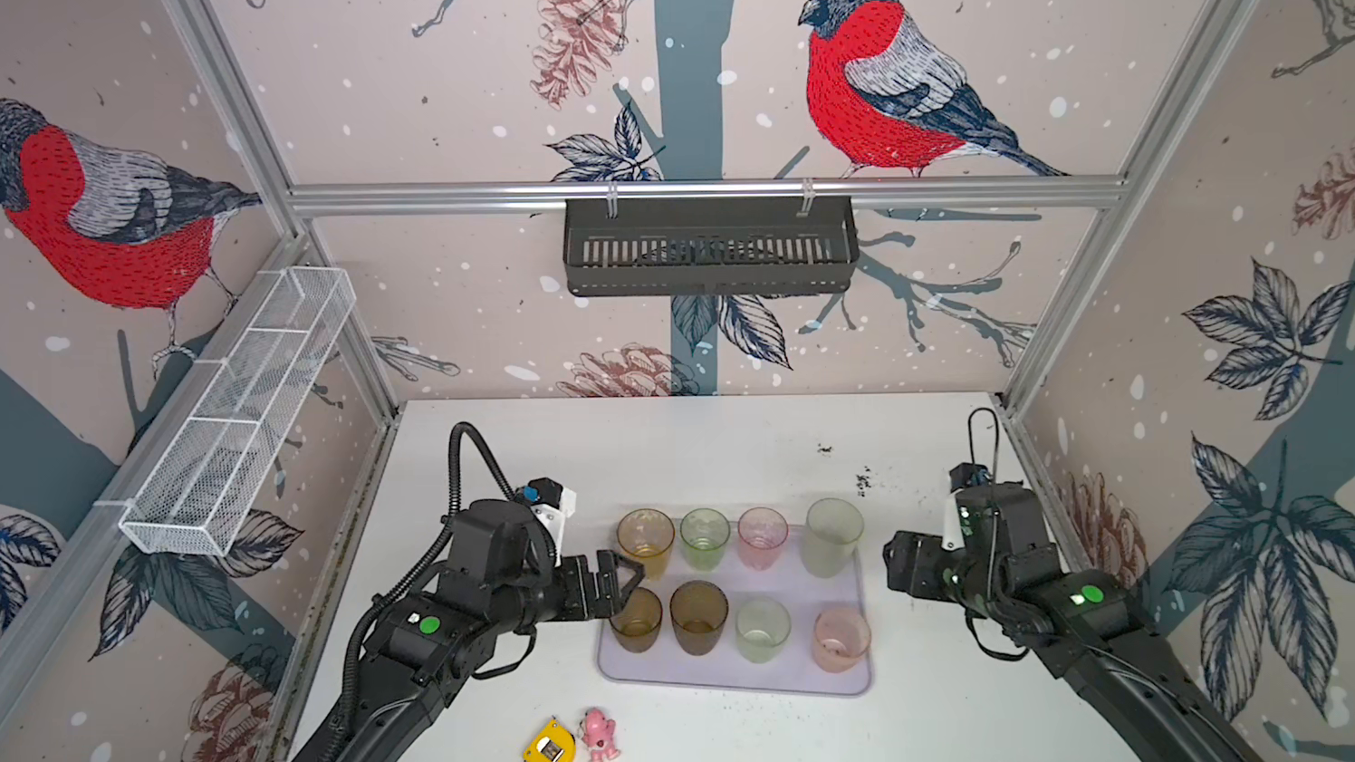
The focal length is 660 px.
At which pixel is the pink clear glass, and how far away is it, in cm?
(763, 533), 101.9 cm
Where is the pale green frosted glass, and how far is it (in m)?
(833, 526), 0.931 m
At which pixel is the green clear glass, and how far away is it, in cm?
(705, 533), 100.2 cm
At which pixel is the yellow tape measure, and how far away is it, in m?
(550, 749), 0.816 m
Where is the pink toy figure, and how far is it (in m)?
(597, 729), 0.830 m
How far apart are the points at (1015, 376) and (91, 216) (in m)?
1.345
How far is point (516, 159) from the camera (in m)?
0.923
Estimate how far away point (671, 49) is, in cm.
83.7
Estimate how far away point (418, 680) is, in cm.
49.2
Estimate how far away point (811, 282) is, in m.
0.920
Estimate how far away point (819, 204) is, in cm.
93.0
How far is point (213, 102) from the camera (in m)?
0.821
